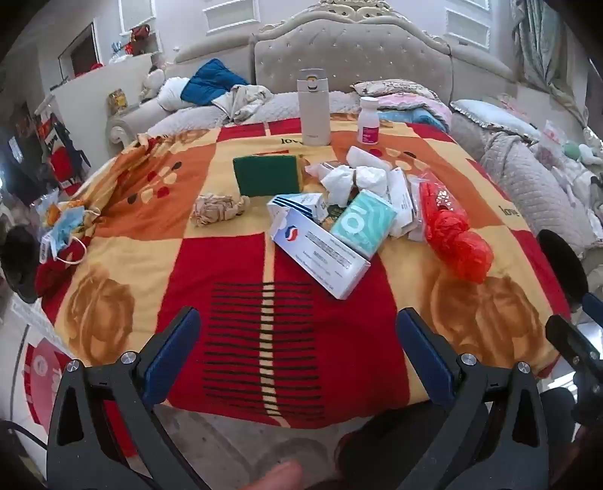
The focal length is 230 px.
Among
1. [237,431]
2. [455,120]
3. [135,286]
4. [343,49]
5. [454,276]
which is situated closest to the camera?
[454,276]

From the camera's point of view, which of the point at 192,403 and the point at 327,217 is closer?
the point at 192,403

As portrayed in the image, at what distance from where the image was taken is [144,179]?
1.425 feet

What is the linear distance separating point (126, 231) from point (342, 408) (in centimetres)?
40.8

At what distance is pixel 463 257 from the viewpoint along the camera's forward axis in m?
0.21

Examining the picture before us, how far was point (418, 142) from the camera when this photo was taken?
0.48m

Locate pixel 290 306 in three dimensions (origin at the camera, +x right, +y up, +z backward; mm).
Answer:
(-8, -60, -227)

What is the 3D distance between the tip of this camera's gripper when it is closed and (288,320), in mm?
95

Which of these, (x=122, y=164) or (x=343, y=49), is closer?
(x=122, y=164)

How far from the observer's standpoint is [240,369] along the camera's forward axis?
18.7cm

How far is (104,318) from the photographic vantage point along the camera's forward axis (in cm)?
21.5

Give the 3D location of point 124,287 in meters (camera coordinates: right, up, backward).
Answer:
(-0.238, -0.057, -0.250)

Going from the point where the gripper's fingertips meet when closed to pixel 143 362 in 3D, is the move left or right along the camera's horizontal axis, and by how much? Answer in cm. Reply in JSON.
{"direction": "left", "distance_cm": 5.7}

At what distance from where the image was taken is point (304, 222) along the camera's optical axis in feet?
0.82

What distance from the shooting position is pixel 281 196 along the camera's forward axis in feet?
1.01

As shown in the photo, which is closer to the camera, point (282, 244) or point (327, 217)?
point (282, 244)

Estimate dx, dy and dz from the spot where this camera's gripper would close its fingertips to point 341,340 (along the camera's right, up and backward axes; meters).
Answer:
(0.040, -0.052, -0.068)

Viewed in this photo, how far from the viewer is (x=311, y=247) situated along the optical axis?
24.0 centimetres

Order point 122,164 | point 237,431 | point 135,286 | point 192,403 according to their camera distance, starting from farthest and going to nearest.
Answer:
point 237,431 → point 122,164 → point 135,286 → point 192,403

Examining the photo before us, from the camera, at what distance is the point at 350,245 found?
0.24m

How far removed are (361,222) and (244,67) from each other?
1.79 meters

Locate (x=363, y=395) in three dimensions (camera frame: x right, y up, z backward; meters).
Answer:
(0.056, -0.128, -0.164)

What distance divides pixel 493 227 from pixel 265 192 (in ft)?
1.22

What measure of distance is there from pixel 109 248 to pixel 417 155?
62.9 centimetres

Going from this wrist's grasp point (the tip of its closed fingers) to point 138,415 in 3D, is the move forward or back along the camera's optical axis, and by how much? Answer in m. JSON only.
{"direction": "back", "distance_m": 0.091}

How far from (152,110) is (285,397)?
6.418 ft

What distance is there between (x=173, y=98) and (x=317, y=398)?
2.01m
